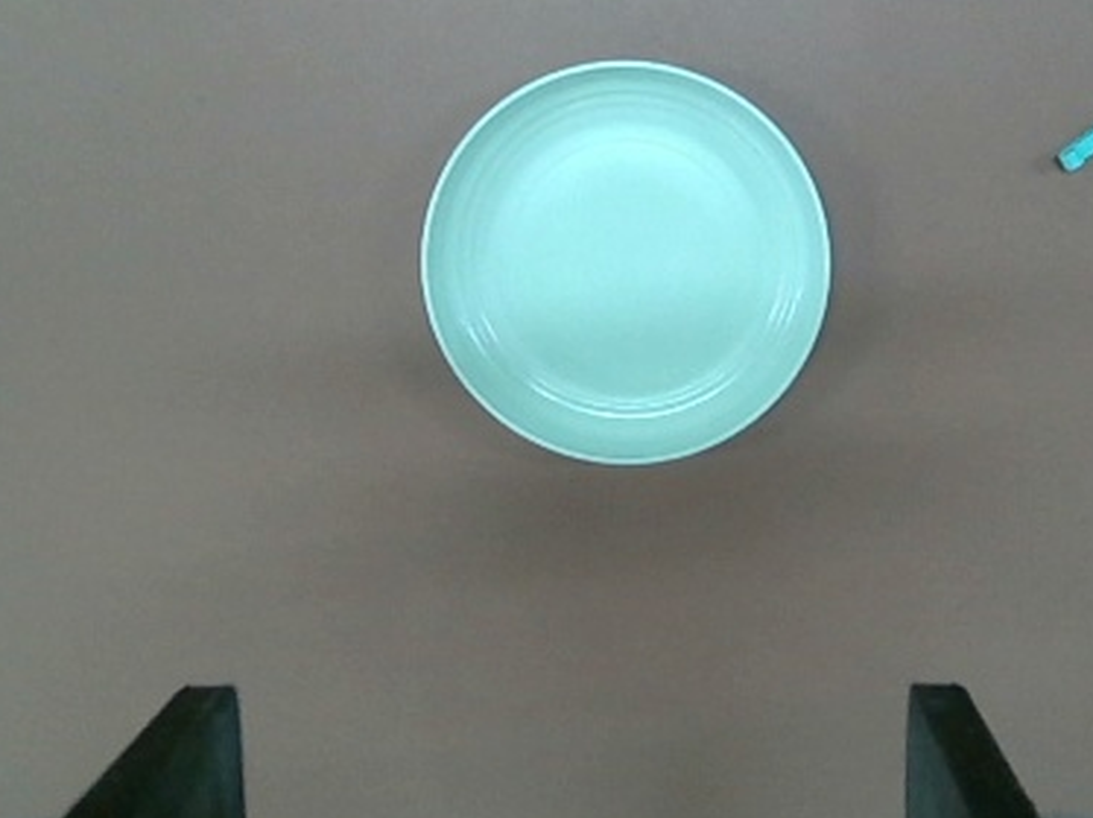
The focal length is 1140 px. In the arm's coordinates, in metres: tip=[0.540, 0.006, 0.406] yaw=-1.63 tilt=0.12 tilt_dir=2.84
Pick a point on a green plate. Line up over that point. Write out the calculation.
Green plate: at (623, 255)
Where the gripper would land: (651, 241)
Error right in the picture: about -0.014 m
Error up in the picture: about -0.007 m
Picture right, in the arm's axes = (cos(yaw), sin(yaw)) = (cos(-1.63), sin(-1.63)) = (-0.059, -0.998)
Picture up, in the arm's axes = (-sin(yaw), cos(yaw)) = (0.998, -0.059)
Move = error right * picture right + error up * picture up = -0.014 * (-0.059, -0.998) + (-0.007) * (0.998, -0.059) = (-0.006, 0.014) m
New position = tip + move = (0.540, 0.006) + (-0.006, 0.014) = (0.534, 0.020) m
Distance to move = sqrt((-0.006)^2 + 0.014^2) = 0.015 m
Lined up already (within 0.02 m)? 0.015 < 0.02, so yes
